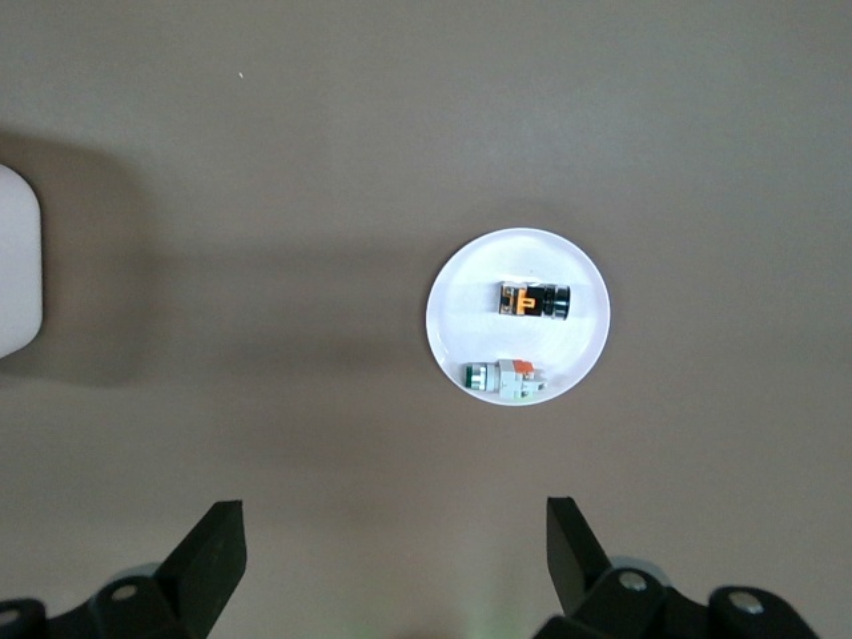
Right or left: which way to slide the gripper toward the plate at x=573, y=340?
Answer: Right.
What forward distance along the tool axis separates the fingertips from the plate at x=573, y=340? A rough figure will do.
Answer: 15 inches.
